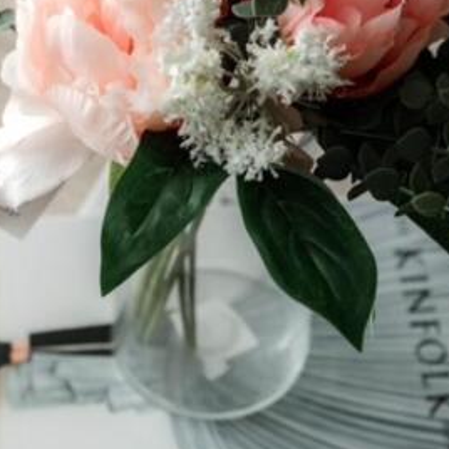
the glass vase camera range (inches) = 43
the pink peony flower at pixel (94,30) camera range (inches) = 33
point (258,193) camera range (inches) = 35
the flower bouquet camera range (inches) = 33
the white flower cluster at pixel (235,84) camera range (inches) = 33
